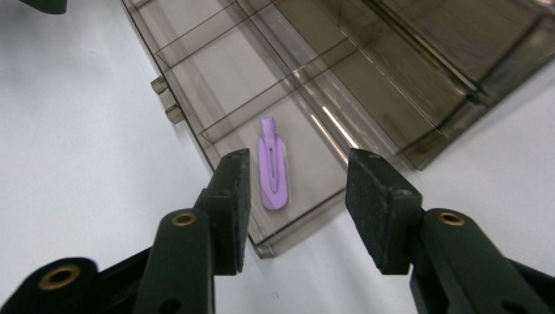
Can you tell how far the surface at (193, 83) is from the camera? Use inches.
The surface at (193, 83) sits about 7.8 in away.

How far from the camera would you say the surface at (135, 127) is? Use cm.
Somewhere near 19.4 cm.

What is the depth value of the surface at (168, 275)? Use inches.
Around 2.1 in.

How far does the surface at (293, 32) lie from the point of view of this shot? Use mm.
Somewhere near 196 mm.

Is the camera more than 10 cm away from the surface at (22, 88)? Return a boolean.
true

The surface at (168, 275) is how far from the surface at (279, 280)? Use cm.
Around 10.7 cm, point to point.

